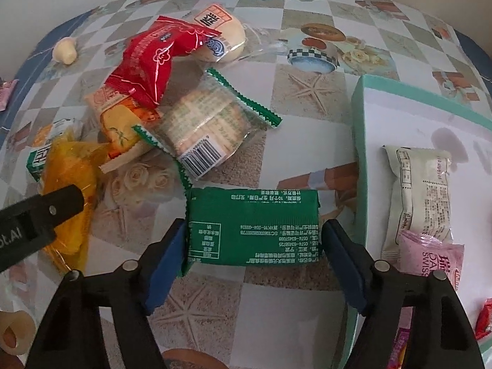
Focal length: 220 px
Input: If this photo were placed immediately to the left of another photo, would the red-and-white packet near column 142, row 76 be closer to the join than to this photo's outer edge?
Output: no
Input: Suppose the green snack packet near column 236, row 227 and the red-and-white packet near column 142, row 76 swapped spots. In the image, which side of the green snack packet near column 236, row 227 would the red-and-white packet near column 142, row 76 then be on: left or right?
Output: right
